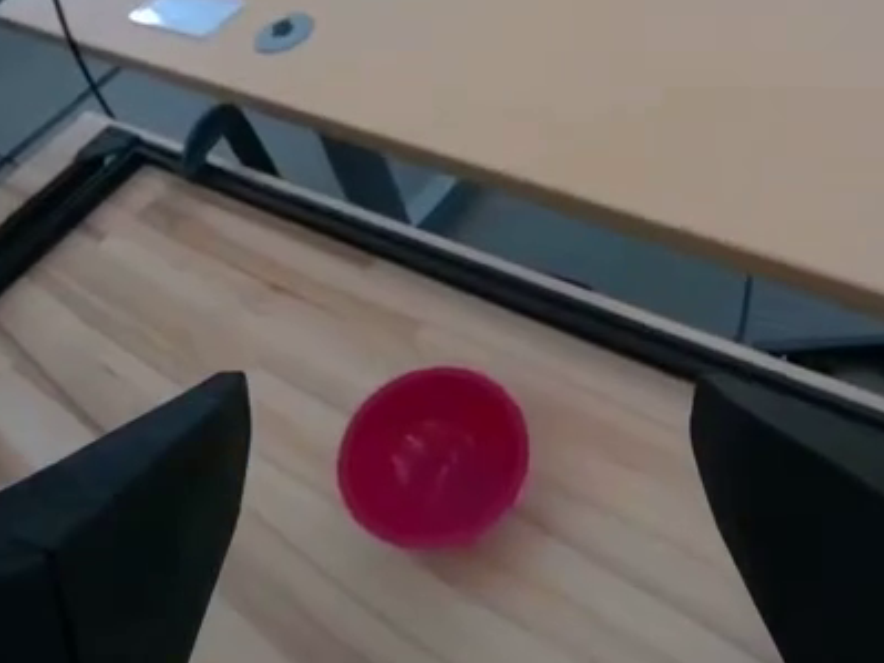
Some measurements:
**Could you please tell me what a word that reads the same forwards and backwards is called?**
It is called a palindrome.

**Is the pink bowl seen at (433, 455) inside 0.3 m of the manipulator's finger tips? (Y/N)**
N

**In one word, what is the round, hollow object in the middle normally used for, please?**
Holding

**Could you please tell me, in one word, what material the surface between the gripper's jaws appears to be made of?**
Wood

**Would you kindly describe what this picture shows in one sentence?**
A bright pink bowl sits on a light wooden surface between two dark gripper jaws, with a tan tabletop in the background.

